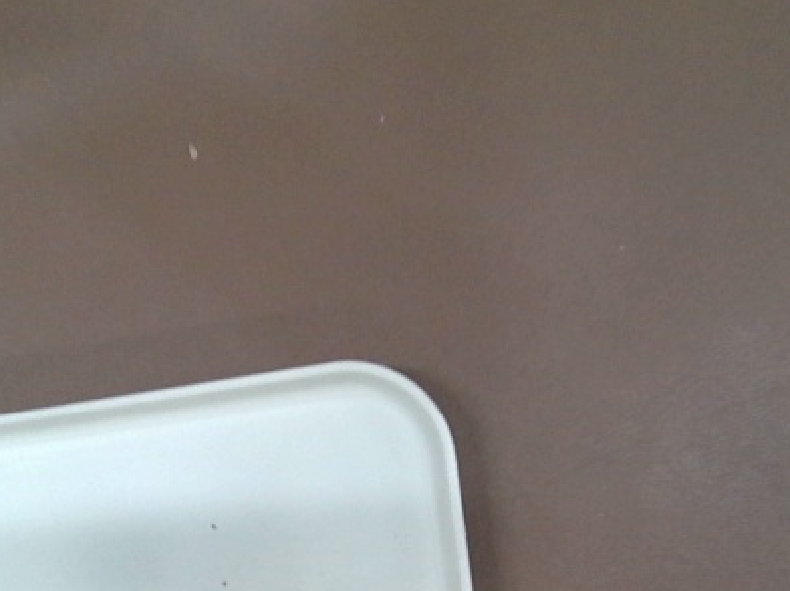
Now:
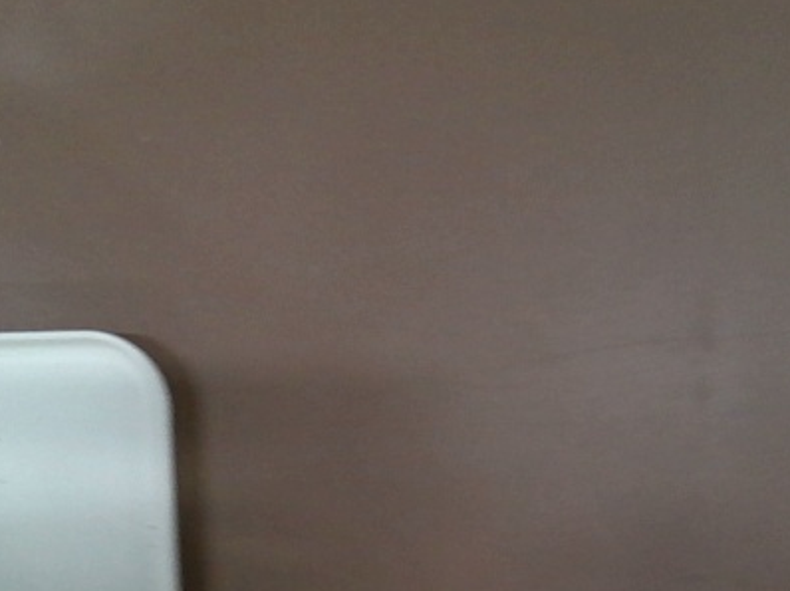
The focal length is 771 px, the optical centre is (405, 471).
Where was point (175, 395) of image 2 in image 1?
[455, 442]
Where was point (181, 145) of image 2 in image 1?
[432, 119]
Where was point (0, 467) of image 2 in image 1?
[225, 567]
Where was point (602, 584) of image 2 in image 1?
out of view
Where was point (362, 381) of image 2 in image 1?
[715, 390]
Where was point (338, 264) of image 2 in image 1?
[661, 238]
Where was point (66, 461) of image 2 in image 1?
[314, 549]
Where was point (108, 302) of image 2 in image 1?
[353, 330]
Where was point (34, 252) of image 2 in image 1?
[251, 280]
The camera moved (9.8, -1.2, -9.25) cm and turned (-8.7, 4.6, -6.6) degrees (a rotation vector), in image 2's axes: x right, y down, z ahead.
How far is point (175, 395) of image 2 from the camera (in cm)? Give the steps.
Same point in image 1: (455, 442)
Lens distortion: small
With the camera's turn undone = (455, 442) rotated by (8.7, -4.6, 6.6) degrees = (403, 326)
Parallax in x = 403 − 175 = 228 px
Pixels from centre = 403 − 405 = -2 px
Depth = (focal length × move right − pixels from centre × move ahead) / parallax = (771 × 9.8 − (-2) × (-9.25)) / 228 = (7555.8 − 18.5) / 228 = 7537.3 / 228 = 33.1 cm
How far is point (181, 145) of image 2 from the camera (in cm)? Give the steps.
Same point in image 1: (432, 119)
Lens distortion: small
With the camera's turn undone = (432, 119) rotated by (8.7, -4.6, 6.6) degrees = (421, -31)
Parallax in x = 421 − 181 = 240 px
Pixels from centre = 421 − 405 = 16 px
Depth = (focal length × move right − pixels from centre × move ahead) / parallax = (771 × 9.8 − 16 × (-9.25)) / 240 = (7555.8 − (-148)) / 240 = 7703.8 / 240 = 32.1 cm
